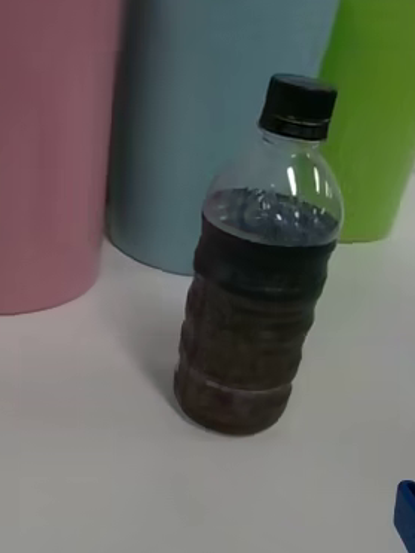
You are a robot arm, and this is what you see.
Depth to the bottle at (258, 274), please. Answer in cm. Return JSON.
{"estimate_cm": 27.1}
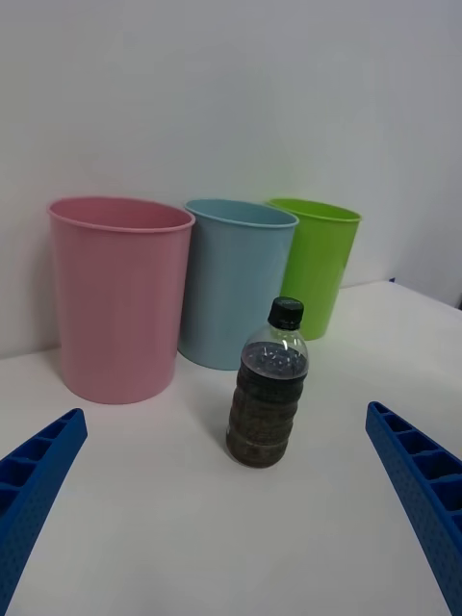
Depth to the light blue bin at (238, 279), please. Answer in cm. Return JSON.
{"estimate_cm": 49.2}
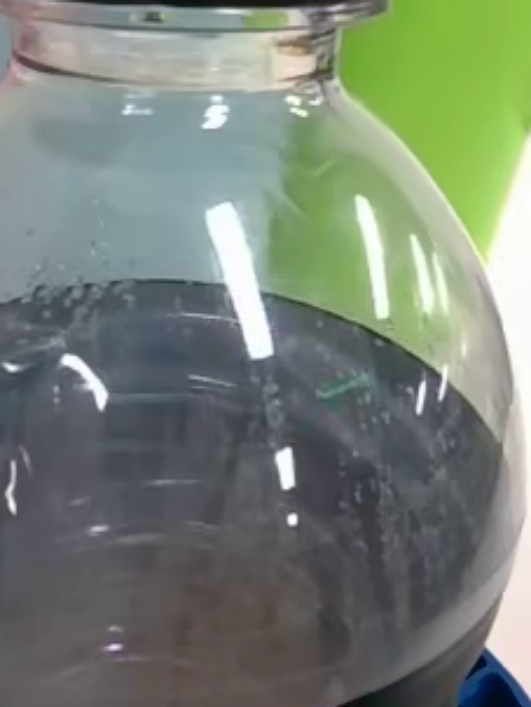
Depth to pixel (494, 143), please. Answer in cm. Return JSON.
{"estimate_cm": 41.1}
